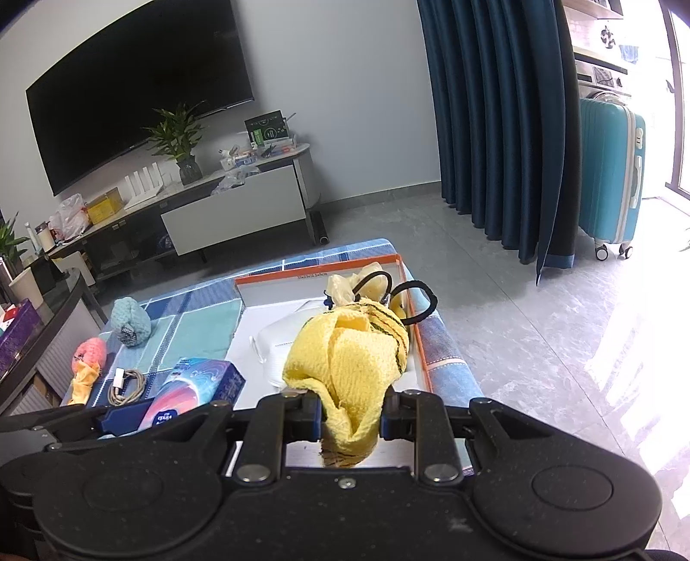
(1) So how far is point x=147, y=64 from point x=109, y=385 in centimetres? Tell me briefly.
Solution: Approximately 164.2 cm.
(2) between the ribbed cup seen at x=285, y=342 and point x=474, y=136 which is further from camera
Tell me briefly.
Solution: I can't tell, because I don't see any ribbed cup.
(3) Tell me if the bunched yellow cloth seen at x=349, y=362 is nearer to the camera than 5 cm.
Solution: No
